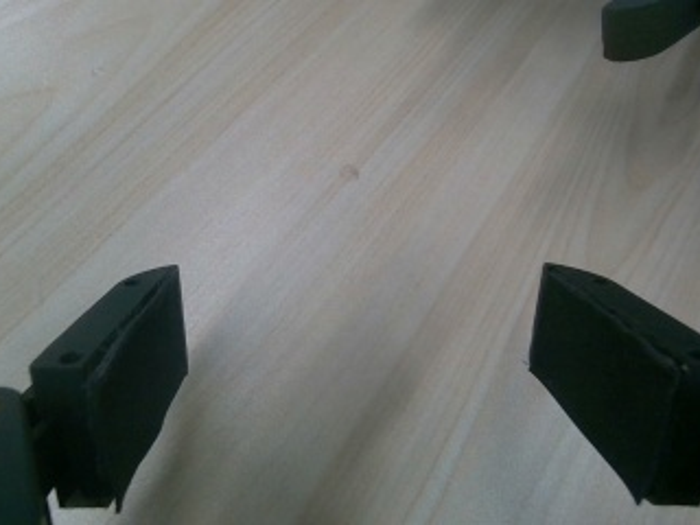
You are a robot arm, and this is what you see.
### need distance the surface at (405, 51) to the surface at (624, 425)
[centimetres]
Roughly 14.8 centimetres.

### Could you estimate how far the surface at (410, 226) is from the camera? [centimetres]
Roughly 14.7 centimetres.

### Between the surface at (342, 344) and the surface at (407, 355), how far is it? [centimetres]
Roughly 1.8 centimetres.

### Along the optical axis, what's the offset from the surface at (407, 355) to the surface at (405, 51)? [centimetres]
Roughly 4.4 centimetres.

### need distance the surface at (690, 29) to the surface at (410, 226)
[centimetres]
Roughly 8.3 centimetres.

